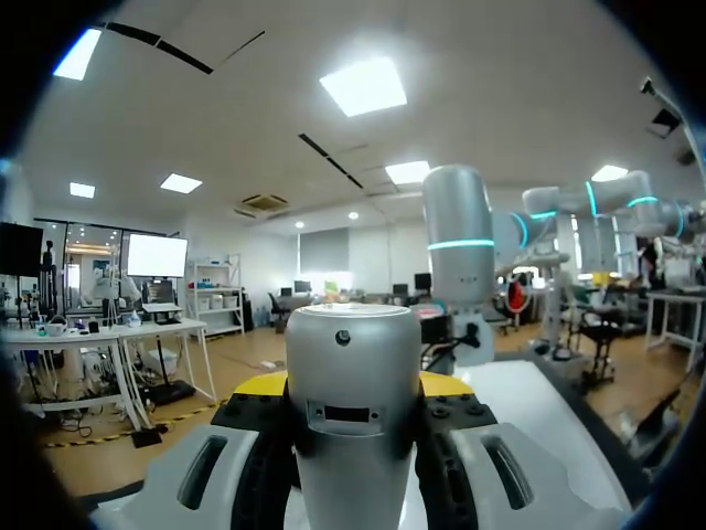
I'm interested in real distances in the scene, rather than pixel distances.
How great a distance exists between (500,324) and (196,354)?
12.100ft

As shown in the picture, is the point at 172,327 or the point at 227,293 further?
the point at 227,293

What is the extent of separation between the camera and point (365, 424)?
0.219 ft

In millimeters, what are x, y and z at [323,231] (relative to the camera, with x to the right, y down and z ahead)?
(-847, -1024, 5614)

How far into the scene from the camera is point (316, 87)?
1.489m

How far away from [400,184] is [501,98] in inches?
92.97

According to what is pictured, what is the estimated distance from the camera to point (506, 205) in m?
4.118

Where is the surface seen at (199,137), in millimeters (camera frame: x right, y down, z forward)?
(-1732, -1477, 1778)

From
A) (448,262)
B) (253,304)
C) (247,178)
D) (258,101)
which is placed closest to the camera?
(448,262)

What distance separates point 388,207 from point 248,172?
2719 mm

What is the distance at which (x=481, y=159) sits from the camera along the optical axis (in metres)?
2.643

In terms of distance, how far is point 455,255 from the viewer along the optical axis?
28.1 cm

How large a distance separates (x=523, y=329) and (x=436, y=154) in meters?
3.450

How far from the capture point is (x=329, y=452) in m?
0.065

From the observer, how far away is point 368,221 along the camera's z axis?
16.930 feet

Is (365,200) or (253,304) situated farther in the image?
(253,304)

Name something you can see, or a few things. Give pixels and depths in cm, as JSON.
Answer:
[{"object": "inspection probe", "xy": [353, 353], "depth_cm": 6.9}]

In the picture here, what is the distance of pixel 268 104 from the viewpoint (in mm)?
1597
